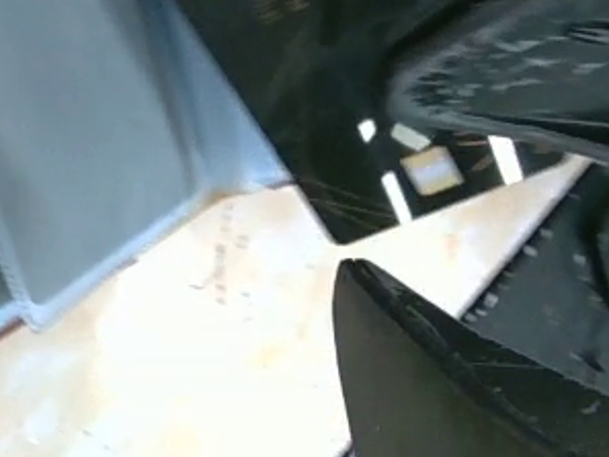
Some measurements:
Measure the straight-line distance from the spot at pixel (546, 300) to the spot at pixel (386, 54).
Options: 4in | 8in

8in

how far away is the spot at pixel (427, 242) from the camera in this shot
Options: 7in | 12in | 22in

12in

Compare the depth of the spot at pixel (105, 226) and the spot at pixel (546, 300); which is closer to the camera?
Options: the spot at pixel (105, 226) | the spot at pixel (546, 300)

the spot at pixel (105, 226)

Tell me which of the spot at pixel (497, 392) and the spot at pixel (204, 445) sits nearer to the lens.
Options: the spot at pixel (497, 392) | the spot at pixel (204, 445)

the spot at pixel (497, 392)

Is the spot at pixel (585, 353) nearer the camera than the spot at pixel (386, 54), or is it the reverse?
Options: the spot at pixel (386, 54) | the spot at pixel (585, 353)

the spot at pixel (386, 54)

